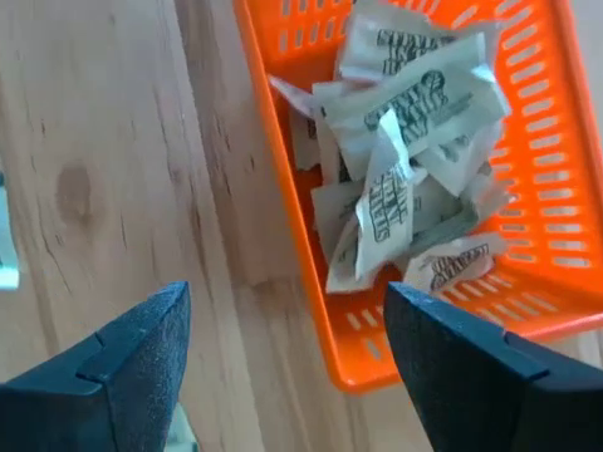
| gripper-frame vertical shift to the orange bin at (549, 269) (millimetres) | down 20 |
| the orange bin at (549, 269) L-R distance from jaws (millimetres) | right 114 |
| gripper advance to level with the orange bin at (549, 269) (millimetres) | 58 |
